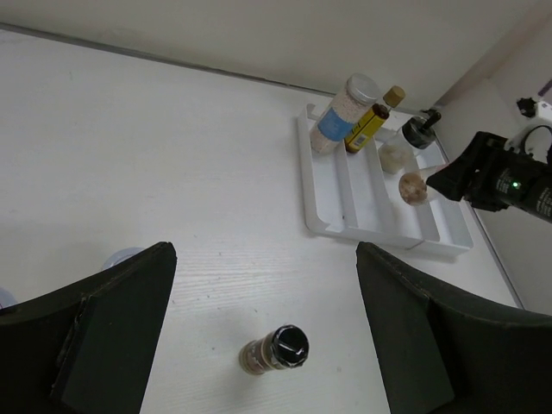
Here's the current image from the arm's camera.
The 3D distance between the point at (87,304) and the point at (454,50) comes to 895 millimetres.
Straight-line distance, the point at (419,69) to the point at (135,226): 716 millimetres.
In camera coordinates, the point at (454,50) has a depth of 756 millimetres.
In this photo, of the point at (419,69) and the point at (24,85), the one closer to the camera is the point at (24,85).
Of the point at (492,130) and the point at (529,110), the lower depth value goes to the point at (529,110).
